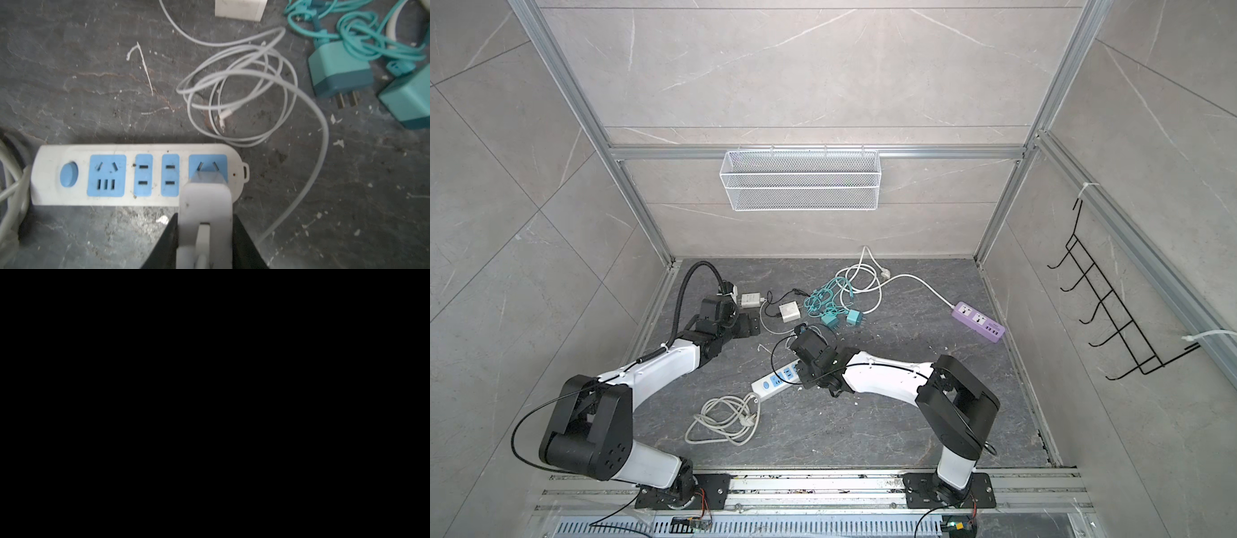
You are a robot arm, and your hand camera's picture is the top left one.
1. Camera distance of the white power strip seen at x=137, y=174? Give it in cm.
13 cm
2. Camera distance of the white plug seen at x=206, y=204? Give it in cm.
8 cm
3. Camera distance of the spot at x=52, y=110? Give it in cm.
18 cm
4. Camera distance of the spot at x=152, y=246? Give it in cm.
15 cm
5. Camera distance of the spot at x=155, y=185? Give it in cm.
13 cm
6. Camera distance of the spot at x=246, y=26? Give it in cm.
18 cm
